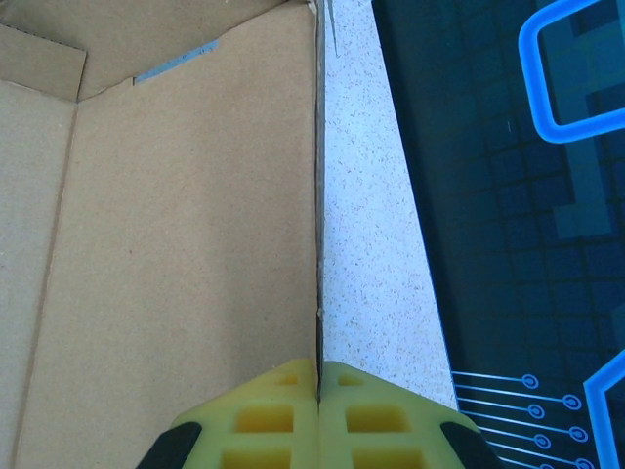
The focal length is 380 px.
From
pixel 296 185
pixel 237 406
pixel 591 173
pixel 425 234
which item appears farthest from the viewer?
pixel 425 234

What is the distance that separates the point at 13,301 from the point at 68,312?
30mm

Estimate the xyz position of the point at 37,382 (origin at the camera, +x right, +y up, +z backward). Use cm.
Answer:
(-14.0, -7.3, -19.1)

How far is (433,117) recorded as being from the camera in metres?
0.466

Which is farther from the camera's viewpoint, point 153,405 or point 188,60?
point 188,60

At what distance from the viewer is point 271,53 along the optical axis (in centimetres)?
15.1

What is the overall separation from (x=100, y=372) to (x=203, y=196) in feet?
0.309

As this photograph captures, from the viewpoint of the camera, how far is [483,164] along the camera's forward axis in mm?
435

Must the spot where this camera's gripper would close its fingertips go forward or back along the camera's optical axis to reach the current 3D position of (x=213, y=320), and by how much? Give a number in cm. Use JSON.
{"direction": "forward", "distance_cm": 4.9}

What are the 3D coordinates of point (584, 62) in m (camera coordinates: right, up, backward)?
(0.254, 0.166, -0.355)

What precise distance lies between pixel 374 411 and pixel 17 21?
0.858 feet

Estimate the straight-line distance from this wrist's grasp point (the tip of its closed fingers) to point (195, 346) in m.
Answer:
0.070

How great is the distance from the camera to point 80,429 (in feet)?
0.563

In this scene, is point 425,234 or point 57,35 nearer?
point 57,35

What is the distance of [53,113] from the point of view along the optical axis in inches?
8.42

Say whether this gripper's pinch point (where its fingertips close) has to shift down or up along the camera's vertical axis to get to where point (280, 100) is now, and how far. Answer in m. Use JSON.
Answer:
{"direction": "up", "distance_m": 0.087}

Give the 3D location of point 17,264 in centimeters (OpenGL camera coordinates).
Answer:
(-15.3, -1.3, -19.5)

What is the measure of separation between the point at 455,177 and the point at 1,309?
43.8cm

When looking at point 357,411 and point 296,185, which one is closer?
point 357,411

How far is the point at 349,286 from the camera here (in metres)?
0.376

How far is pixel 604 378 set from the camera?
39.0 cm

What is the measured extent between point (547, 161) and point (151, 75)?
0.379 metres

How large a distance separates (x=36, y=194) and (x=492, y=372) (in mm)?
495

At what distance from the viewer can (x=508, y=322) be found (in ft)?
1.470

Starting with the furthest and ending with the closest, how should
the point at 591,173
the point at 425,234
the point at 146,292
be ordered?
the point at 425,234
the point at 591,173
the point at 146,292

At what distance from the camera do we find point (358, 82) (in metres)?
0.429

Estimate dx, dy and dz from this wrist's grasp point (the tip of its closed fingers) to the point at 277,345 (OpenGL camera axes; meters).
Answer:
(-0.013, 0.000, -0.030)
